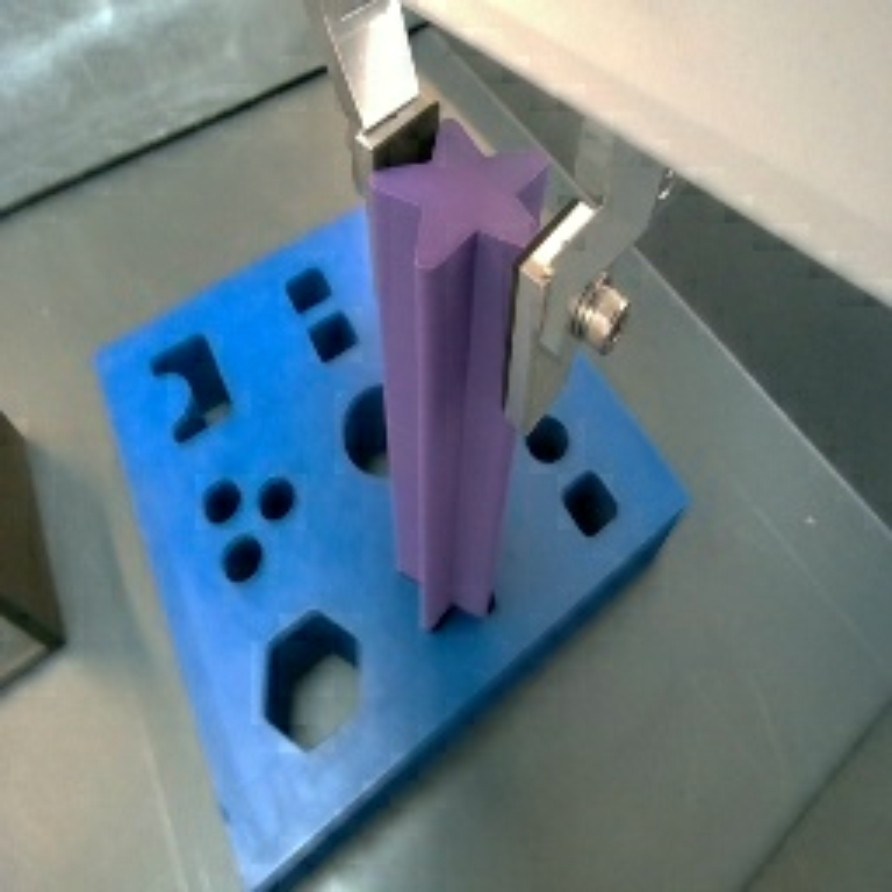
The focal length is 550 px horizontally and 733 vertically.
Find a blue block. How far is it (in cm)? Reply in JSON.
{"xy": [252, 381], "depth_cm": 29.0}
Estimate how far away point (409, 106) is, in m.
0.132
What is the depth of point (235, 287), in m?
0.318
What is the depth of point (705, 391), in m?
0.349
